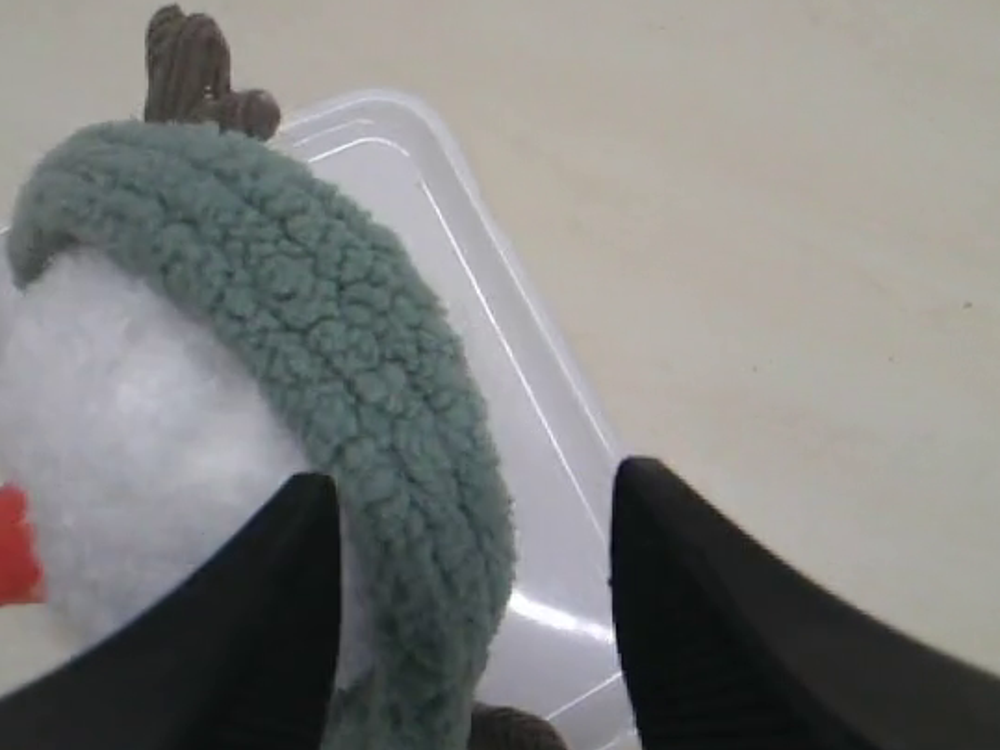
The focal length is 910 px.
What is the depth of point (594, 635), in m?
0.332
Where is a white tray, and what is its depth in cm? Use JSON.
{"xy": [373, 142], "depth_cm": 37.4}
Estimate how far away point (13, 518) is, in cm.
16.2
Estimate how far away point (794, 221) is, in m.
0.388
